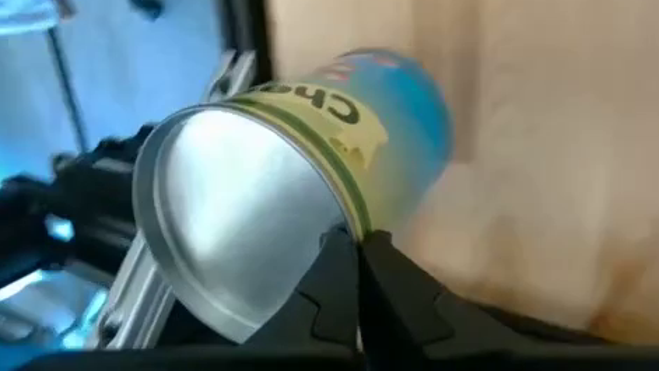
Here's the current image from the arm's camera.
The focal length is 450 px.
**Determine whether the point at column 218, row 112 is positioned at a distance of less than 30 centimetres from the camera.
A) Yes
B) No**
A)

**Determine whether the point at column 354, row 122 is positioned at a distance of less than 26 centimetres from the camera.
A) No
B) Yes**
B)

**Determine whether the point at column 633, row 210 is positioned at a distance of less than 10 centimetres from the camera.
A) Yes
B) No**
B)

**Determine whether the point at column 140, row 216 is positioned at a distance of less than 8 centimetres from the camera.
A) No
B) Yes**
A)

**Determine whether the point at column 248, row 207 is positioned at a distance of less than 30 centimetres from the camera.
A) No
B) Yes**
B)

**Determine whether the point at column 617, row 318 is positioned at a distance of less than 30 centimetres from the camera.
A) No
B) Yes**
B)

